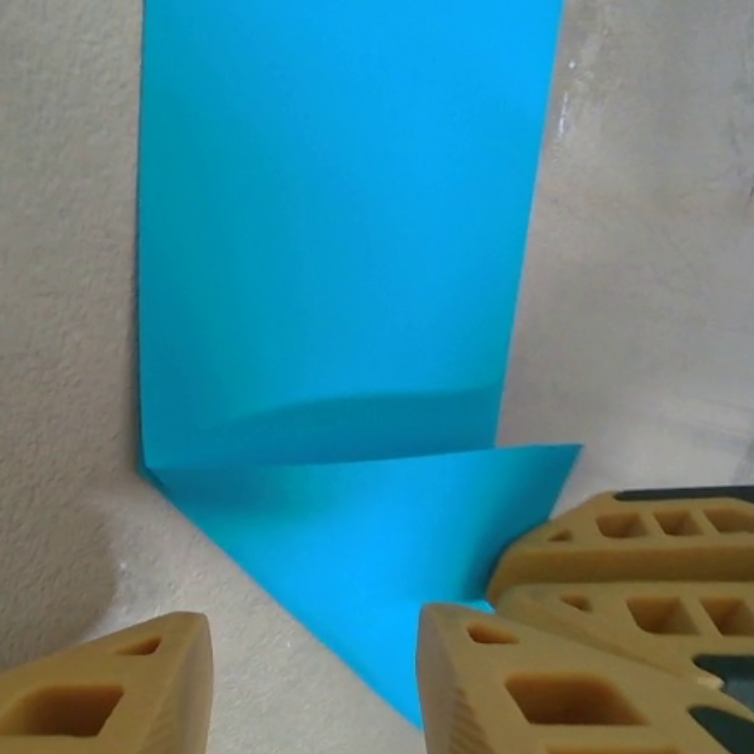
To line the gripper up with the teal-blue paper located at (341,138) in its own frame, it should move 0.5 cm right and 6.2 cm up.
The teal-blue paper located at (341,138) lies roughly 7.7 cm from the fingertips.
